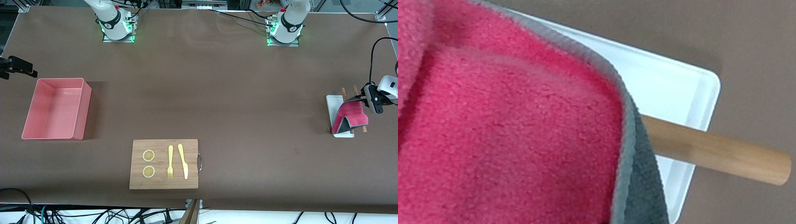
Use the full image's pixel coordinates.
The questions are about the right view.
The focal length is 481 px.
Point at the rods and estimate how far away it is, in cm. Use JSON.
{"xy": [722, 154], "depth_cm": 20.4}
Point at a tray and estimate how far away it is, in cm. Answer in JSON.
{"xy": [661, 86], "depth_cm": 29.8}
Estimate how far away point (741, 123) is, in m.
0.322
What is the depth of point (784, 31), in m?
0.323
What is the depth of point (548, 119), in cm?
16.1
